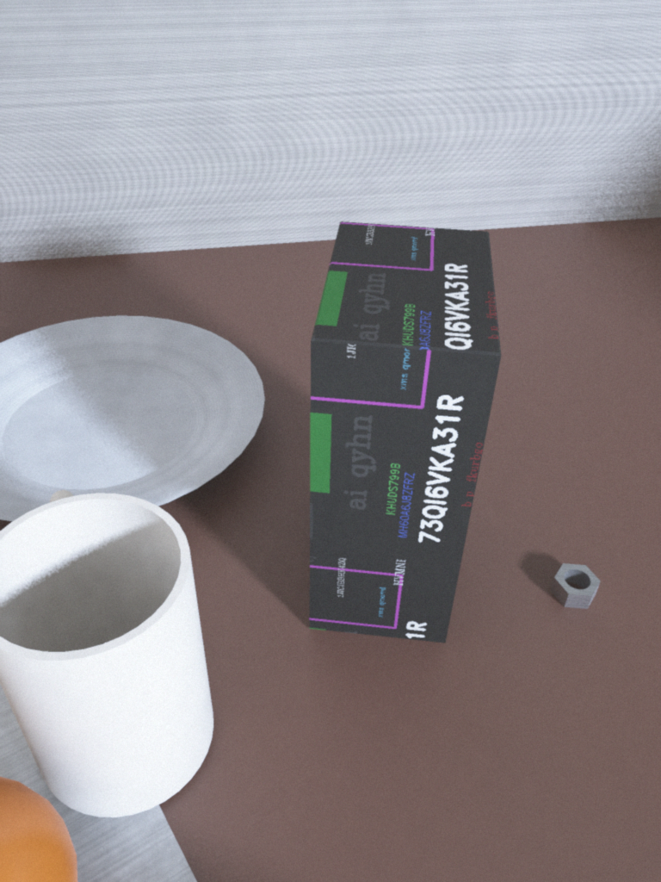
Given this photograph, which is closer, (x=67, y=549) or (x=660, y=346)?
(x=67, y=549)

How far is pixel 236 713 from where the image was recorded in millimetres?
330

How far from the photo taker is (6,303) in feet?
1.918

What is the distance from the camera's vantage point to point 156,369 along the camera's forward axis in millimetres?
513

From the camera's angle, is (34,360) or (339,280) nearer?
(339,280)

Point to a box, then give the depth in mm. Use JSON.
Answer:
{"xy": [398, 425], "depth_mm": 279}

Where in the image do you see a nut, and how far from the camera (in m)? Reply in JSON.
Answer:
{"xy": [578, 578], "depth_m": 0.385}

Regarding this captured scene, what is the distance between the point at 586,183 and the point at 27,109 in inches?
18.41

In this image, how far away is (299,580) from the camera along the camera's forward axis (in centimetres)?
38.6

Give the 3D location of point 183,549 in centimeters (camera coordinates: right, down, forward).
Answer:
(-5.0, 3.7, 26.1)

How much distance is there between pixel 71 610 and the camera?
30.9cm

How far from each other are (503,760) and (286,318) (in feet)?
1.173

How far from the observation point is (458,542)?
315mm

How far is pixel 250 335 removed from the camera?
55.8 centimetres

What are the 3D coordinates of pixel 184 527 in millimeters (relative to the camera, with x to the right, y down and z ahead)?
(-78, 46, 412)

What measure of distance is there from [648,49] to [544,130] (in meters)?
0.098

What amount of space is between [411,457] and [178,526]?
0.089 metres

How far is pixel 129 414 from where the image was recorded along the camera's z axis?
0.478 metres
